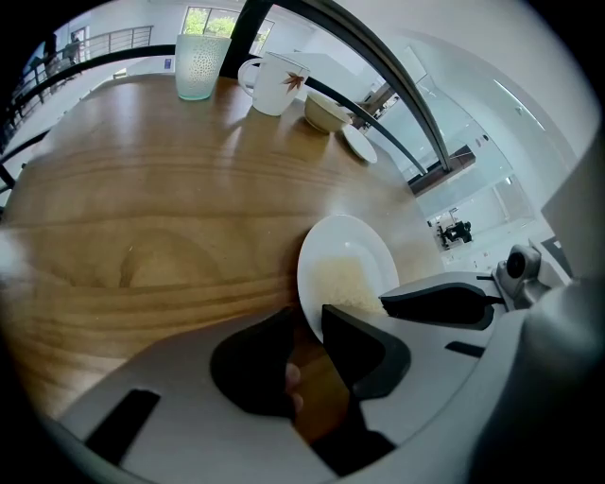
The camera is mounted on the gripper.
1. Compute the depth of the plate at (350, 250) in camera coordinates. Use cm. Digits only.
15.9
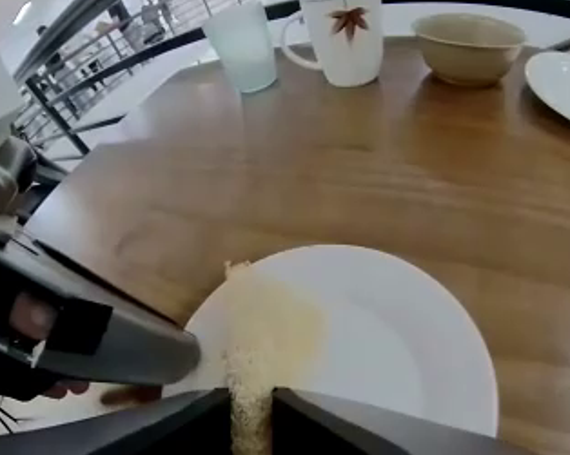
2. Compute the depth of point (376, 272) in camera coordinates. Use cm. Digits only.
13.6
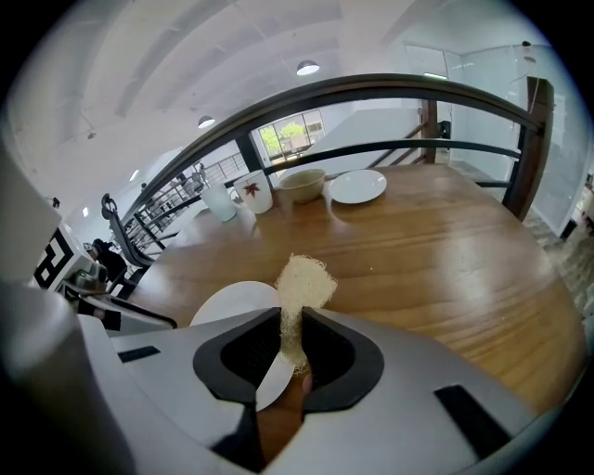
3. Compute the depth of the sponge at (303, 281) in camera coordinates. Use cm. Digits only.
11.8
